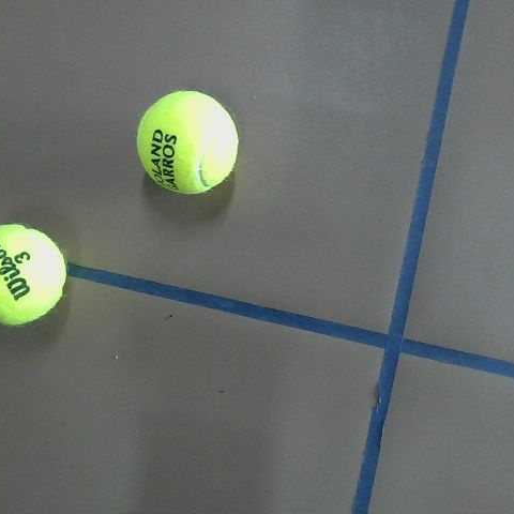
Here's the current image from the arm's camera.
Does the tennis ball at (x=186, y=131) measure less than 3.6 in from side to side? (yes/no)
yes
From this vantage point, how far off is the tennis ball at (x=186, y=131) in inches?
12.0 in or so.
